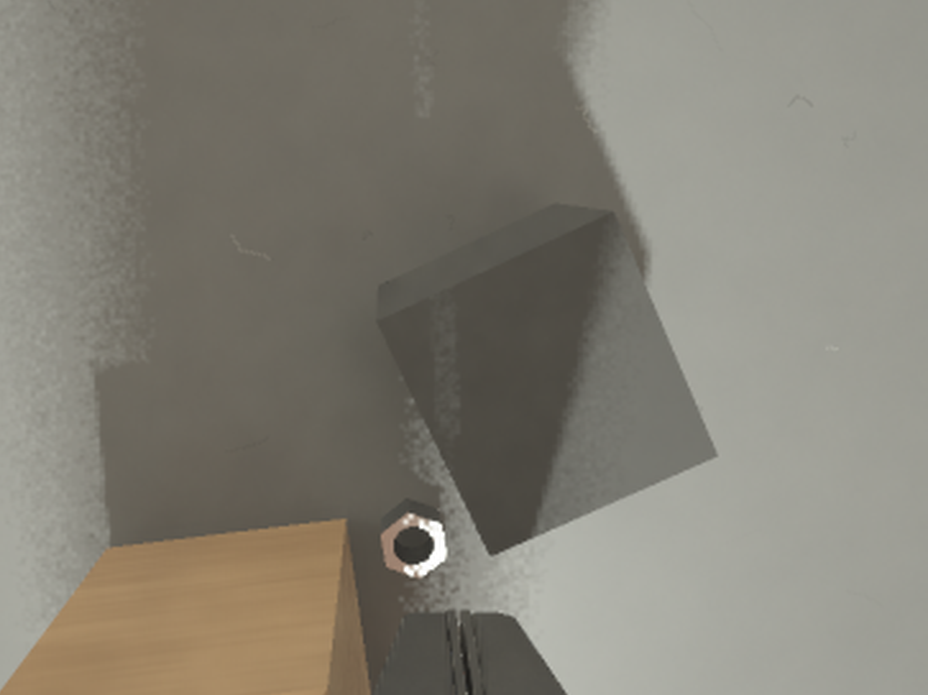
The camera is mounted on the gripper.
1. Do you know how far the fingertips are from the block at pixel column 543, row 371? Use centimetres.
approximately 4.3cm
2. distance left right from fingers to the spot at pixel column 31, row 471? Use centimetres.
left by 8.8cm
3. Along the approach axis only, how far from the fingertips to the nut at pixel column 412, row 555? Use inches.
approximately 1.4in
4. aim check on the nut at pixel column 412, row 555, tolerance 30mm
yes
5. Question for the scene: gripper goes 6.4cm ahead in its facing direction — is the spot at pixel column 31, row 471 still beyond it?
no
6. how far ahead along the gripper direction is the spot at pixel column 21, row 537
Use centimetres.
approximately 3.7cm
